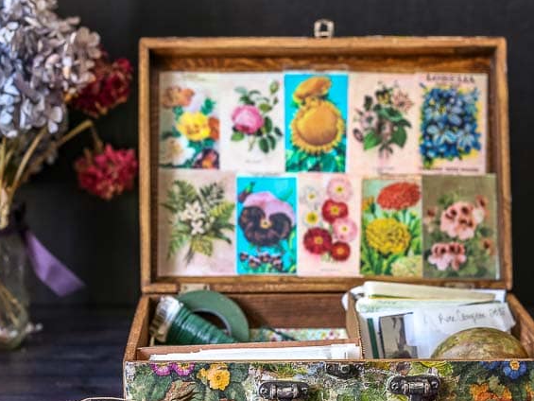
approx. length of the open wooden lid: 33.1 centimetres
